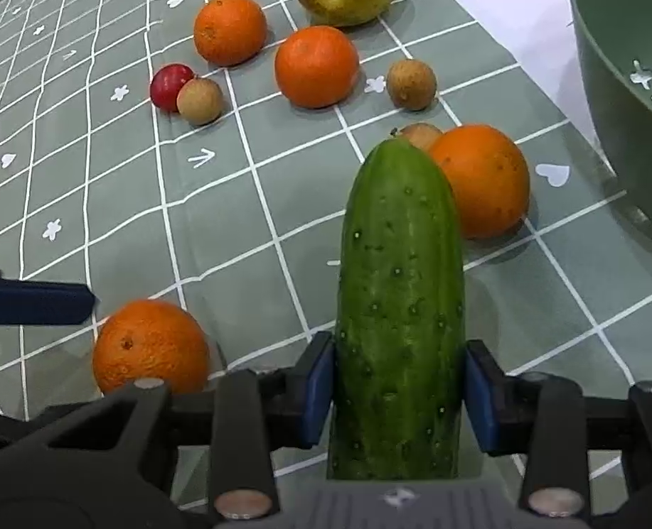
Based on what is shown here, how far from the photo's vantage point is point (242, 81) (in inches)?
11.52

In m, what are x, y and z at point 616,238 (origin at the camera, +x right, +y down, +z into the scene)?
(0.116, -0.009, 0.191)

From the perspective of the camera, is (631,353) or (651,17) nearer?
(631,353)

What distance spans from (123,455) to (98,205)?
0.231 metres

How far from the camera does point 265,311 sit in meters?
0.214

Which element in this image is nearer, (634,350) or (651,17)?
(634,350)

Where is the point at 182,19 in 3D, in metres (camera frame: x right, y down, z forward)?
(-0.108, -0.172, 0.346)

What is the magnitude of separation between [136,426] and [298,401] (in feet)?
0.108

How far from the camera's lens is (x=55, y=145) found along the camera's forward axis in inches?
12.39

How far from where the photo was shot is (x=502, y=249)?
0.663 ft

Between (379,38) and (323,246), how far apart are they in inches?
5.49

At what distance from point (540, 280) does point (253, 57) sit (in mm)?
212

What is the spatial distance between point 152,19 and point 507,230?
31.5 centimetres

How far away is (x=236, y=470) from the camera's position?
0.223 feet

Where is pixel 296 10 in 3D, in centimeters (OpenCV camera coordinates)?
(-2.3, -16.4, 32.0)

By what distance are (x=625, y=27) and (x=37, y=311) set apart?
0.917 ft

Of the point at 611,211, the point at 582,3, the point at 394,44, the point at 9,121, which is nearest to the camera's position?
the point at 582,3

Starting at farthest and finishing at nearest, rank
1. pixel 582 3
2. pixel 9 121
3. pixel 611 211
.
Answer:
pixel 9 121 > pixel 611 211 > pixel 582 3

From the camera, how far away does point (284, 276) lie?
220mm

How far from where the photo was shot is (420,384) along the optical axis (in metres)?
0.120

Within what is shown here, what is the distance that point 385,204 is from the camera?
138 mm

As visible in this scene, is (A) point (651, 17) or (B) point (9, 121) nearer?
(A) point (651, 17)

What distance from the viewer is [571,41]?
9.88 inches
